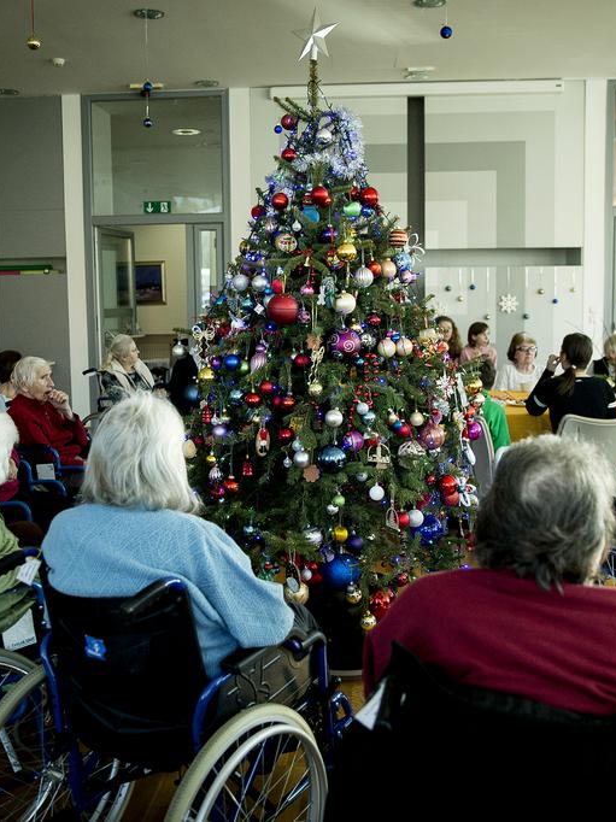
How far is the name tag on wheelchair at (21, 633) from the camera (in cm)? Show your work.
Edges: (26, 611), (32, 645)
Actual size ~ 9.9 cm
Apparent size = sqrt((32 - 26)**2 + (645 - 611)**2) = 35 px
Focal length ~ 900 px
Distance = focal length * actual size / apparent size = 900 * 9.9 / 35 = 254.6 cm
